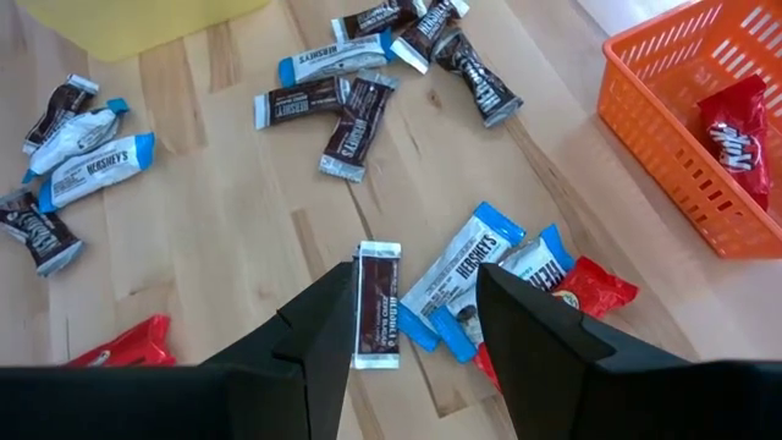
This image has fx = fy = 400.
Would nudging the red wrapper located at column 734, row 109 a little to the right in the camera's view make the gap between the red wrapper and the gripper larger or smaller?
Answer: larger
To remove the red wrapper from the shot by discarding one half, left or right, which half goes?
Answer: right
